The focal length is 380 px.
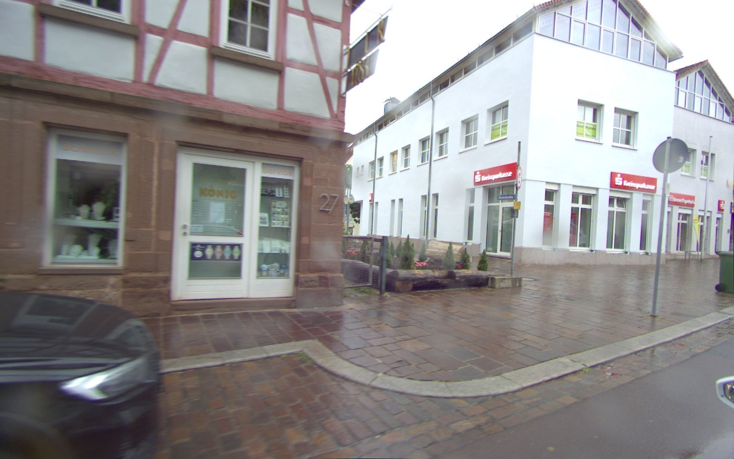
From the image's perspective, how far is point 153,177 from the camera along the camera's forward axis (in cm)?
521

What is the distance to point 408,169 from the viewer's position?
2517cm

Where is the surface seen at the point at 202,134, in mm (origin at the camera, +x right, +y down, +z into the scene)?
(-2420, -1361, 5453)

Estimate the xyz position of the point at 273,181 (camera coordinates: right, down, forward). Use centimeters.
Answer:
(-159, -81, 622)

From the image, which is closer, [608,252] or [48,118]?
[48,118]

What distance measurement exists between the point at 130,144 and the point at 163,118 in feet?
1.79

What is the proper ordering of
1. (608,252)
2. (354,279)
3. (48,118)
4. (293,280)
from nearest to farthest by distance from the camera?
(48,118)
(293,280)
(354,279)
(608,252)

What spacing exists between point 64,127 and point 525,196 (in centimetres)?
1448

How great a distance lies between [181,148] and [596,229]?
1689 cm

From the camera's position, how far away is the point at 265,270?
6212mm

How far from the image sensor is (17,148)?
457cm

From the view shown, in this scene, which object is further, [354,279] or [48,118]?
[354,279]

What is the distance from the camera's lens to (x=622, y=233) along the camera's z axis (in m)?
17.3

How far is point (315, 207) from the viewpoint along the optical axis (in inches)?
247

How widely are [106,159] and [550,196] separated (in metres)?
15.5

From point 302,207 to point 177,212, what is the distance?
72.8 inches

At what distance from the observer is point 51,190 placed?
16.4ft

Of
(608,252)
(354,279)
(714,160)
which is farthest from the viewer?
(714,160)

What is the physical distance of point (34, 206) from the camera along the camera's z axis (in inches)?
184

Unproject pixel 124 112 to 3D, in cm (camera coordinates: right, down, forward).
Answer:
(-328, -154, 503)

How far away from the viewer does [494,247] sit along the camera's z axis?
670 inches

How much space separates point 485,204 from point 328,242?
1302 centimetres

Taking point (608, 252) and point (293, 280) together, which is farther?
point (608, 252)
